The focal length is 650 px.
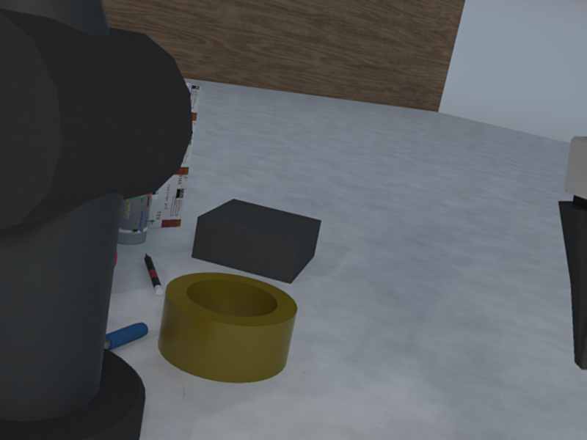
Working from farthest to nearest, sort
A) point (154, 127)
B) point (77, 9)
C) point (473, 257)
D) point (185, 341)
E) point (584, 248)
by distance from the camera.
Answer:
point (473, 257)
point (185, 341)
point (154, 127)
point (77, 9)
point (584, 248)

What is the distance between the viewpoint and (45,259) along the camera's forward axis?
0.324 meters

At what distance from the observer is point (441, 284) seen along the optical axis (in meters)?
0.833

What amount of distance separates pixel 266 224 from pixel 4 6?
48.8 centimetres

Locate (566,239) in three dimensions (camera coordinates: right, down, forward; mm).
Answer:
(125, 9, 296)

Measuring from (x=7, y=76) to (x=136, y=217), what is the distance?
1.564ft

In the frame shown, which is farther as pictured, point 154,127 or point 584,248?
point 154,127

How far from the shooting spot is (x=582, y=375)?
637mm

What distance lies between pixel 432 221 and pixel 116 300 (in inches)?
29.01

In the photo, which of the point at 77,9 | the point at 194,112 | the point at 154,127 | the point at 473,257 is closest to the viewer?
the point at 77,9

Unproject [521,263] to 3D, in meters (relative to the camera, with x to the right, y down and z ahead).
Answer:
(0.359, 0.069, 1.018)

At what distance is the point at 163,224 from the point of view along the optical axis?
843 millimetres

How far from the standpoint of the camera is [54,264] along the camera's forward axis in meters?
0.327

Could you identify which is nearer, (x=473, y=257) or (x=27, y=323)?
(x=27, y=323)

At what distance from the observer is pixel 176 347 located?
500 mm

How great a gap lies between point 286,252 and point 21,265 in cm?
42.1

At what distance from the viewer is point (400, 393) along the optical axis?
530 millimetres

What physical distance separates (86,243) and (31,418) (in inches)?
3.96

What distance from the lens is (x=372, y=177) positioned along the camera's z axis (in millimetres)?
1555

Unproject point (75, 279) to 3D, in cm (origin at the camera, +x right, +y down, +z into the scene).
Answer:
(-11.3, 3.1, 33.6)

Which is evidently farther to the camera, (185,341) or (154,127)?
(185,341)

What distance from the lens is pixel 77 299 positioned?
1.117 feet

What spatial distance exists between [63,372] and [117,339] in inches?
6.32
